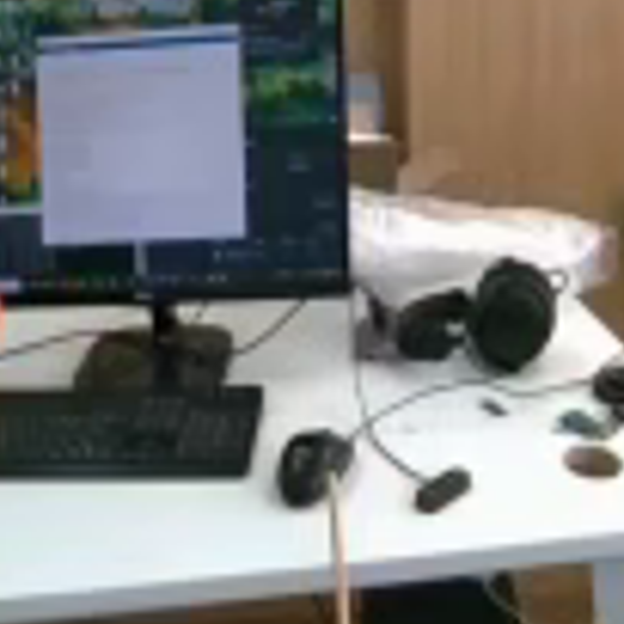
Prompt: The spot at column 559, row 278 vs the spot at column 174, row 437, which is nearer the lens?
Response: Between the spot at column 559, row 278 and the spot at column 174, row 437, the one closer to the camera is the spot at column 174, row 437.

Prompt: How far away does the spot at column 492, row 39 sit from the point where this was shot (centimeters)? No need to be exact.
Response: The camera is separated from the spot at column 492, row 39 by 258 cm.

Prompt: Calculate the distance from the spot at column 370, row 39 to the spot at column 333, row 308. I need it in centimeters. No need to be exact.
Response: As the crow flies, the spot at column 370, row 39 to the spot at column 333, row 308 is 163 cm.

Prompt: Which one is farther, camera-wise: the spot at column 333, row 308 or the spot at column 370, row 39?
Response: Between the spot at column 333, row 308 and the spot at column 370, row 39, the object deeper in the scene is the spot at column 370, row 39.

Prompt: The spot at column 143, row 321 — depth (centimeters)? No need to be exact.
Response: The spot at column 143, row 321 has a depth from the camera of 128 cm.

